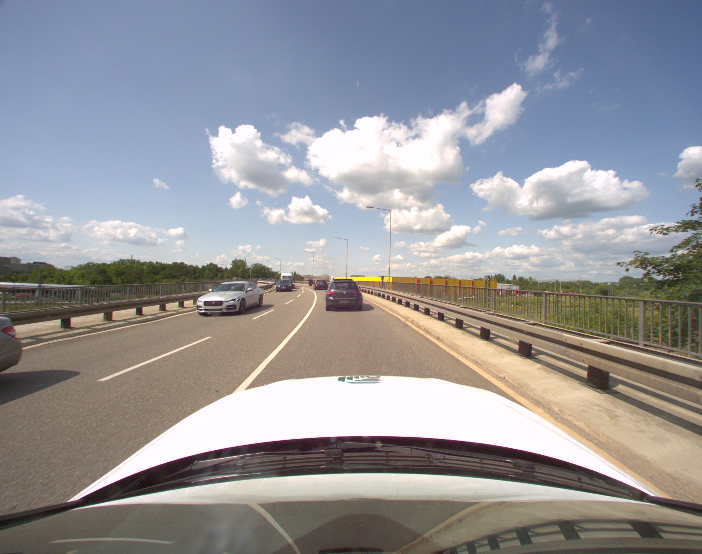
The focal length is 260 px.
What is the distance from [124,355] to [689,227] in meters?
17.0

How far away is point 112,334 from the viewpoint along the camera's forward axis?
768cm

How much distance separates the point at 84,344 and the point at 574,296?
40.7 ft

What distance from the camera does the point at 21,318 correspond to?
4143 millimetres

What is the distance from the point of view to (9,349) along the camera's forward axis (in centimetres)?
391

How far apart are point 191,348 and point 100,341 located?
3.14 m

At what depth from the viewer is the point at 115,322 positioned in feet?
29.8

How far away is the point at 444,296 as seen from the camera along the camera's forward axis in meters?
14.8

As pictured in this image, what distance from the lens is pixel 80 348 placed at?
630 centimetres

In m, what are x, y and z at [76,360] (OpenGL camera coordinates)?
(-5.30, -1.60, -5.22)

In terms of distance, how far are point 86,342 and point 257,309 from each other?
6.62 metres

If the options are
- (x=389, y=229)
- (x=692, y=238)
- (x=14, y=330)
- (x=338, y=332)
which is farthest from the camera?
(x=389, y=229)

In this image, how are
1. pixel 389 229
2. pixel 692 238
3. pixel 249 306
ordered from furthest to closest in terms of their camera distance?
pixel 389 229 → pixel 249 306 → pixel 692 238

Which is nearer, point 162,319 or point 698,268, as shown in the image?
point 698,268

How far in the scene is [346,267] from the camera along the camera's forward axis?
47.9 metres

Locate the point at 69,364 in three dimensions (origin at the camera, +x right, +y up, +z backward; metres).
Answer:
(-5.20, -1.59, -4.99)

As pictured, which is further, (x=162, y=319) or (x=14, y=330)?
(x=162, y=319)

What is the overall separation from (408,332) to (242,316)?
698 centimetres

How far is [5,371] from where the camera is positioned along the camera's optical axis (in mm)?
3903

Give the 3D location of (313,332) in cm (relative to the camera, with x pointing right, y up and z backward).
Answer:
(-103, -153, -739)

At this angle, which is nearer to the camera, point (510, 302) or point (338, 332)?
point (338, 332)

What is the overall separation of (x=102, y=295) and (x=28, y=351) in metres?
9.95

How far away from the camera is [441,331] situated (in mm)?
6920
